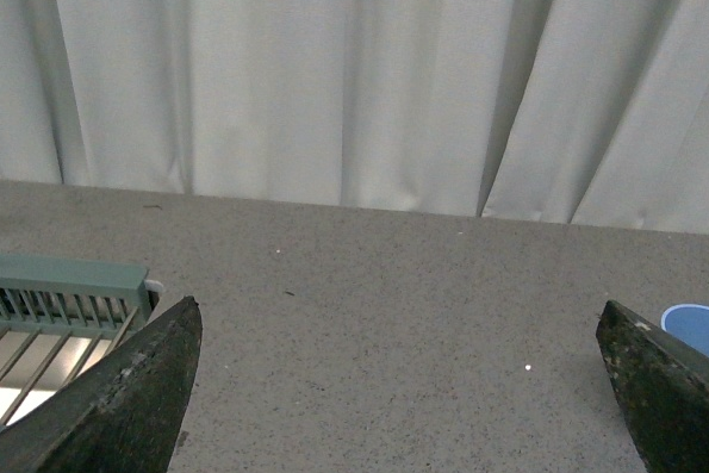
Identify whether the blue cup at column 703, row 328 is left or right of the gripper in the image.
right
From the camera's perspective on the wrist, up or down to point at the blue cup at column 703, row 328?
down
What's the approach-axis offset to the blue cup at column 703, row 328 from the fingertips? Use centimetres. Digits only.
22
